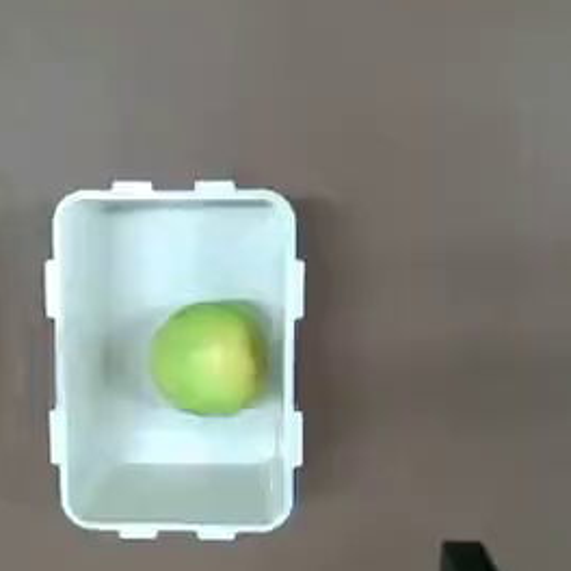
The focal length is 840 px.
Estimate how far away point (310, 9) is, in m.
0.605
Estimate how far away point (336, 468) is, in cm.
64.3
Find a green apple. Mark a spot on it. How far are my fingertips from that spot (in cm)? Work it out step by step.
Where the fingertips would meet: at (197, 554), depth ≈ 15.6 cm
Green apple: at (208, 355), depth ≈ 56.0 cm
Ahead = object depth - fingertip depth = 56.0 - 15.6 = 40.4 cm
Right of the fingertips ≈ -1.4 cm
Down from the fingertips ≈ -0.2 cm
Straight-line distance = √(ahead² + right² + down²) = √(40.4² + (-1.4)² + (-0.2)²) = 40.4 cm
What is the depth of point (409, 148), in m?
0.614
